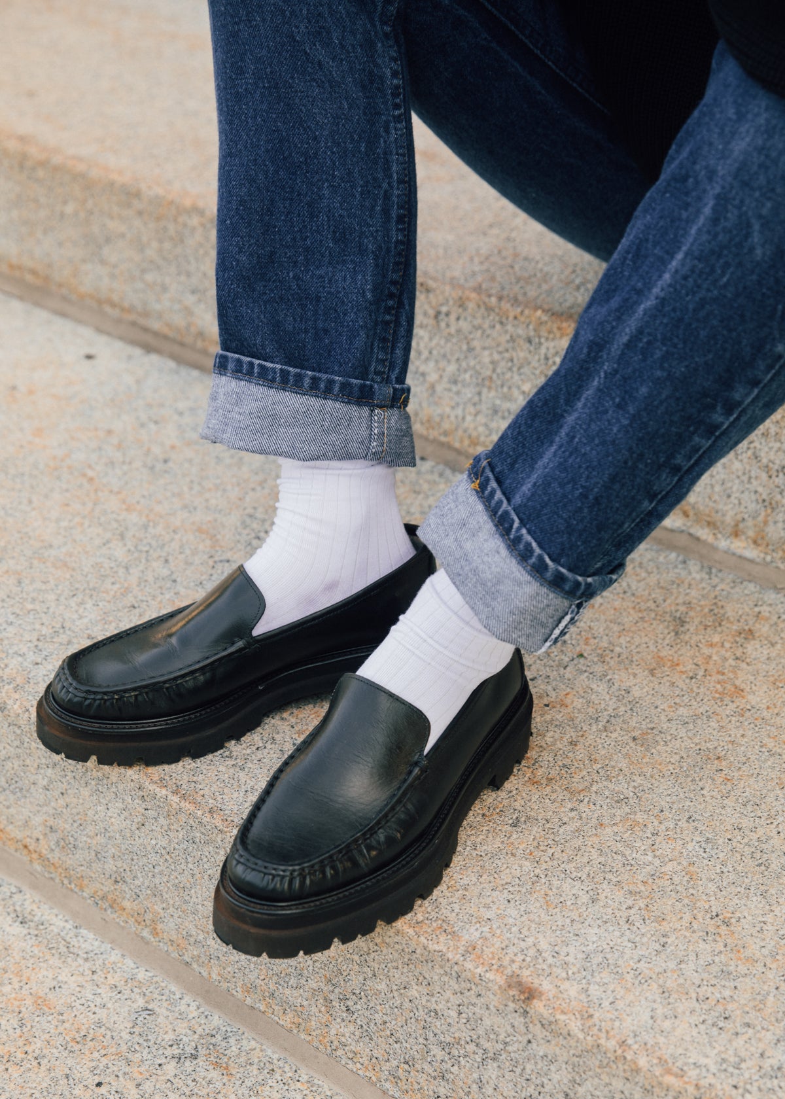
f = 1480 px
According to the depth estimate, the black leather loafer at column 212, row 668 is 94.3 centimetres from the camera.
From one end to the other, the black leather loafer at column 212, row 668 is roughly 27.7 centimetres.
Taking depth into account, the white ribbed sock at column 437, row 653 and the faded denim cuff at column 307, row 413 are 17.4 centimetres apart.
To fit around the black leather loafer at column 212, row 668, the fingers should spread 9.0 centimetres.
